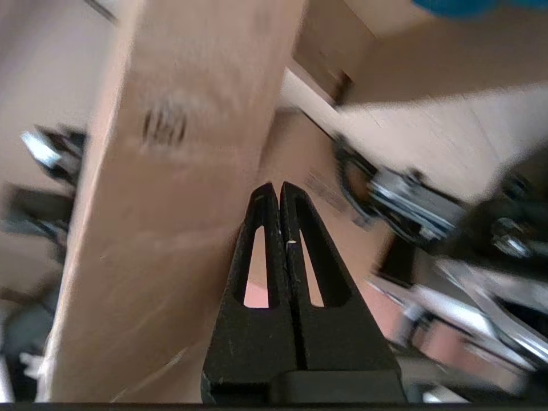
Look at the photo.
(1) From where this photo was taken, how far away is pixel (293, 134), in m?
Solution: ~0.895 m
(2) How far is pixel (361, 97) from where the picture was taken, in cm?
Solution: ~48.7 cm
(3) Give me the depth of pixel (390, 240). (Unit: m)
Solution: ~1.072 m
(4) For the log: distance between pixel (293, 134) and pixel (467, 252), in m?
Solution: ~0.570 m
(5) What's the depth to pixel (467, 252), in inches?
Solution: ~15.4 in
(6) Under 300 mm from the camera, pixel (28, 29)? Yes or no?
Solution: No
